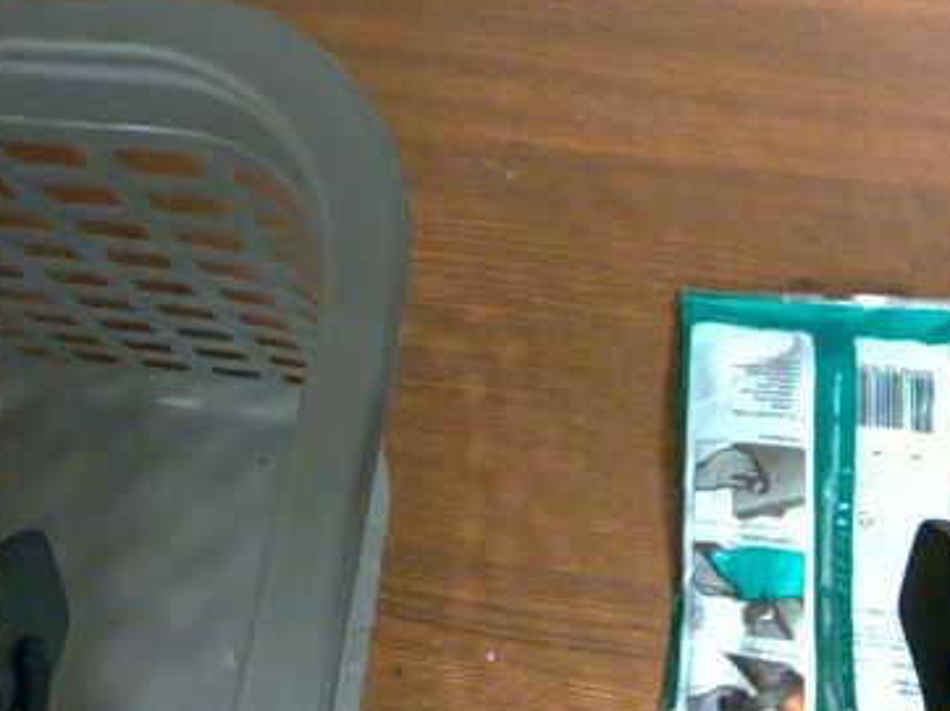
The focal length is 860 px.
Of the left or right border of the picture, which does the barcode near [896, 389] sit nearer to?
[1] left
[2] right
[2]
Which border of the image, left or right, is farther from the barcode?
[1] right
[2] left
[2]
